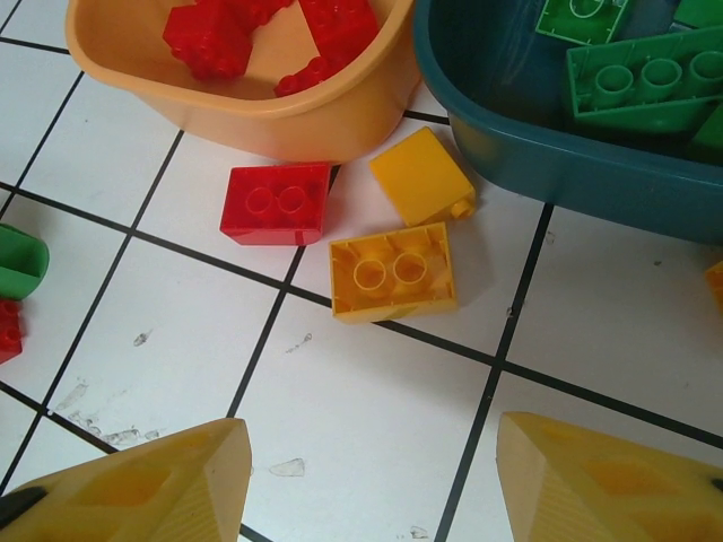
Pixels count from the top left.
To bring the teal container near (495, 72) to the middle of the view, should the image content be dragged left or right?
left

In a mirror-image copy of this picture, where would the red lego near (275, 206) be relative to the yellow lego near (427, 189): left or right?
right

